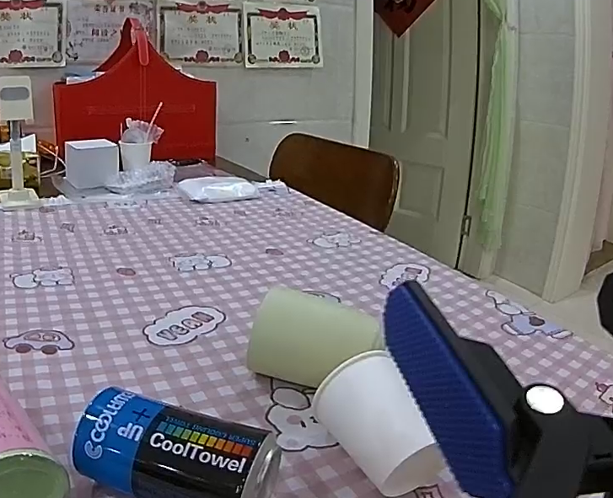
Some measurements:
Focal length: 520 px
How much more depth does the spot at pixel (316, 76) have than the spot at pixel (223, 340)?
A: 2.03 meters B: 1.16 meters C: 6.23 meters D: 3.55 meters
B
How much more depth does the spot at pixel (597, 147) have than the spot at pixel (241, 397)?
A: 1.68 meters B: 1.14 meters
A
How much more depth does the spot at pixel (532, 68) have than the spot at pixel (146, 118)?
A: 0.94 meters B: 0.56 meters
A
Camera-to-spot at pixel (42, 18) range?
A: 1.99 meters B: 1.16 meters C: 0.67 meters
B
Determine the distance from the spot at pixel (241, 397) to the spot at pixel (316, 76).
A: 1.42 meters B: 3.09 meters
A
